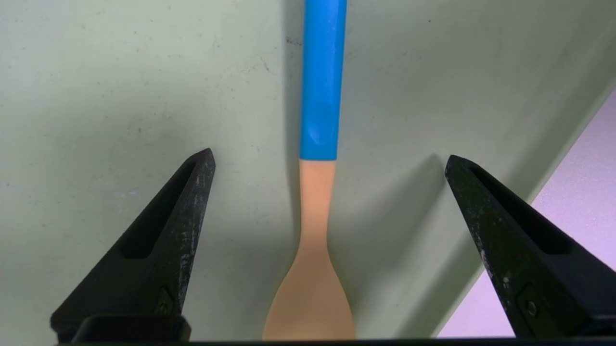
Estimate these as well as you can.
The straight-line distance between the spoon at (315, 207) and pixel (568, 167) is 10.9 cm.
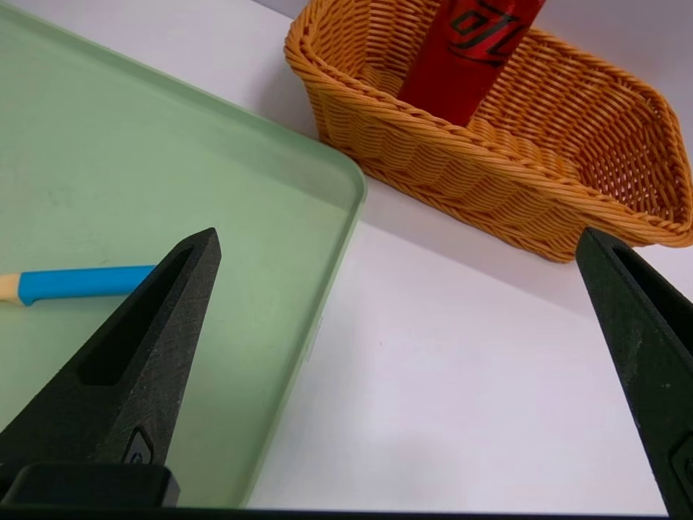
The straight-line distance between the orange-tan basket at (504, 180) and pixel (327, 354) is 15.4 cm.
